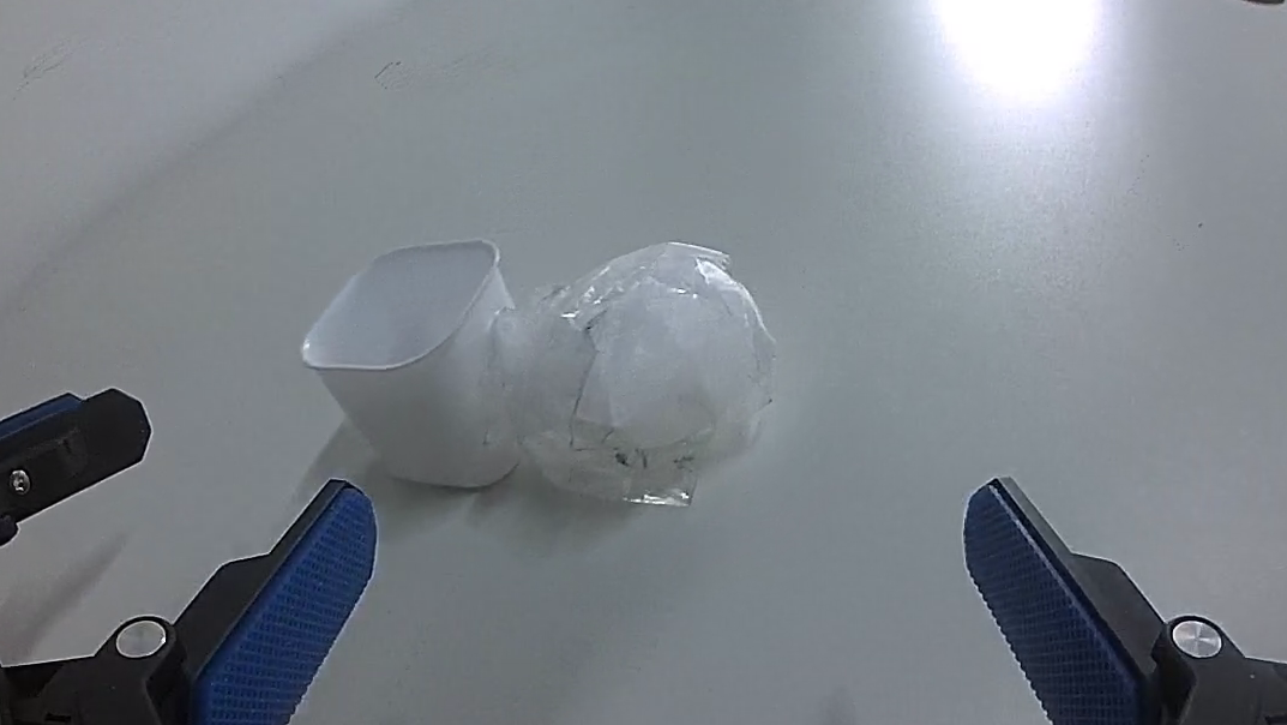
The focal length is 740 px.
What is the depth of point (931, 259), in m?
0.260
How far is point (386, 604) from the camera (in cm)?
19.5
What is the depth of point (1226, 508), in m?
0.148
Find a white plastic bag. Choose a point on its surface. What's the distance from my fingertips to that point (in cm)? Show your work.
Where the fingertips would meet: at (676, 487), depth ≈ 12.9 cm
White plastic bag: at (637, 372), depth ≈ 19.3 cm
Forward = object depth - fingertip depth = 19.3 - 12.9 = 6.4 cm
Right of the fingertips ≈ -1.0 cm
Down from the fingertips ≈ -1.3 cm
Distance = √(forward² + right² + down²) = √(6.4² + (-1.0)² + (-1.3)²) = 6.6 cm
